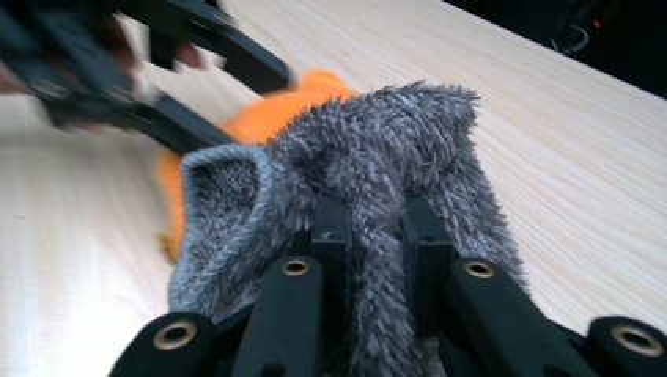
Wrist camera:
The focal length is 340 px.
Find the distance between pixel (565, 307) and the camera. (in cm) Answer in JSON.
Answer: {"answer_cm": 19.3}
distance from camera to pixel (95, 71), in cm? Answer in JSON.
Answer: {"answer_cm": 12.8}
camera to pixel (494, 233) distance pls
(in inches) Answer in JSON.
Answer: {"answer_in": 3.8}
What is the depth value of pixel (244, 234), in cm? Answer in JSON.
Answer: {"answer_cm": 8.8}
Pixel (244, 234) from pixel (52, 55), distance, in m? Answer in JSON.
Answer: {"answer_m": 0.120}
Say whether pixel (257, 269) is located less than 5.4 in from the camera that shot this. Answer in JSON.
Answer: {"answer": true}
